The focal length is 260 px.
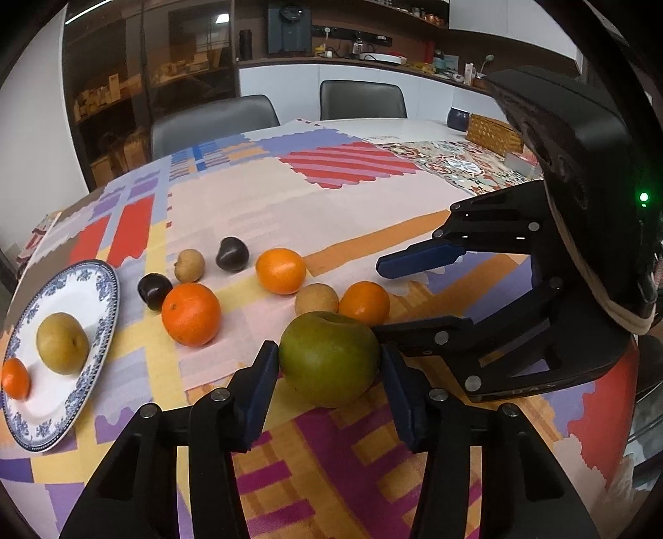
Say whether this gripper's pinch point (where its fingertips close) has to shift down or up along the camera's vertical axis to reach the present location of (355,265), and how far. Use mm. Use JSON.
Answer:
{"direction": "up", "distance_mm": 48}

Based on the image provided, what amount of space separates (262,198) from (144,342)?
208 mm

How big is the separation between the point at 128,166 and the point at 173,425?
1421 millimetres

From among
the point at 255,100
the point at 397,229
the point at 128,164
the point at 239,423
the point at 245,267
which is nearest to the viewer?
the point at 239,423

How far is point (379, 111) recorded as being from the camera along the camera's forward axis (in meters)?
0.823

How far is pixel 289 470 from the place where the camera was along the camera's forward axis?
4.01 inches

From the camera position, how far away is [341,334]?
0.107m

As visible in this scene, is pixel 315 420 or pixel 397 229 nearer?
pixel 315 420

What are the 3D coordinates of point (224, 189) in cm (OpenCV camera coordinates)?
(-14.2, -12.6, 31.1)

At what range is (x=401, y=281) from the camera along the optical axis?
0.637 ft

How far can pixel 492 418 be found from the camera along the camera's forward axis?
0.212 ft

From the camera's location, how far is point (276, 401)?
129 mm

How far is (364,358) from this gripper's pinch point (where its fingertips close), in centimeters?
2.9

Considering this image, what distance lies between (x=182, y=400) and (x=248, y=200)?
9.26 inches

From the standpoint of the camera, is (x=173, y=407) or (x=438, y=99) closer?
(x=173, y=407)

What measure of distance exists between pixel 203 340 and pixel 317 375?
0.271ft

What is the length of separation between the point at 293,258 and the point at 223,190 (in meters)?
0.209

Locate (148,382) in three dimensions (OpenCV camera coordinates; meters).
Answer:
(-0.118, 0.066, 0.127)

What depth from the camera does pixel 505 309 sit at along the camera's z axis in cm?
9.1

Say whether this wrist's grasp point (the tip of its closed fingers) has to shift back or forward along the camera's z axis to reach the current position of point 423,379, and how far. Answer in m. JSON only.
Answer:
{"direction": "back", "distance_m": 0.043}

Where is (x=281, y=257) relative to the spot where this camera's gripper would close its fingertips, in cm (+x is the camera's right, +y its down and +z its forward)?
(-3.1, -5.1, 3.7)

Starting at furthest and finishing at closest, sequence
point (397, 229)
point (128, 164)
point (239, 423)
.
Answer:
1. point (128, 164)
2. point (397, 229)
3. point (239, 423)

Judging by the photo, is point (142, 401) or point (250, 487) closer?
point (250, 487)

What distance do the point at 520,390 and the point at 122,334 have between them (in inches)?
9.77

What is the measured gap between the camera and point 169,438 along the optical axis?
2.37 inches

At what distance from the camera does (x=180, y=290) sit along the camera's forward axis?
0.454ft

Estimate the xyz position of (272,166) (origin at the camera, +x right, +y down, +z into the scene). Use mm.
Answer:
(-87, -180, 364)
